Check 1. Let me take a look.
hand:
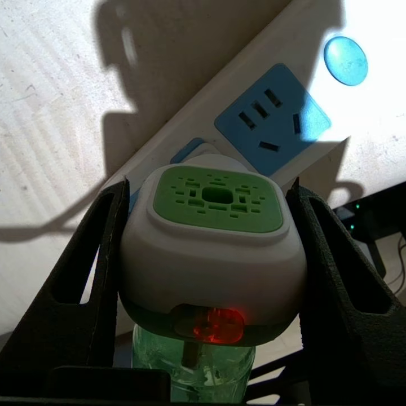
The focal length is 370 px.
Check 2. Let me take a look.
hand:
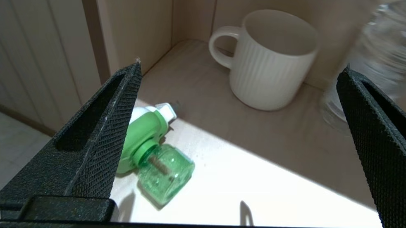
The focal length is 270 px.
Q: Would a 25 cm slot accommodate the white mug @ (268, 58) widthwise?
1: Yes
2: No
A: 1
